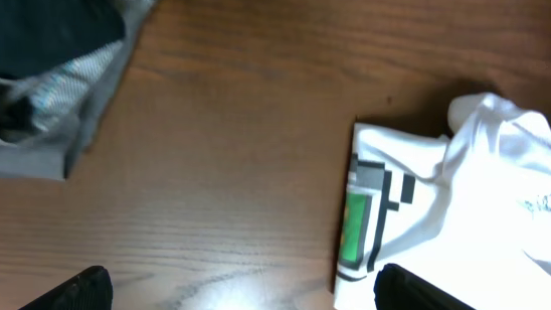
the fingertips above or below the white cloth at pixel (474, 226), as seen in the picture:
below
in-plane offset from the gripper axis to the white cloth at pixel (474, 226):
right by 19.3cm; down by 9.3cm
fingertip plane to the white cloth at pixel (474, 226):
15.1cm
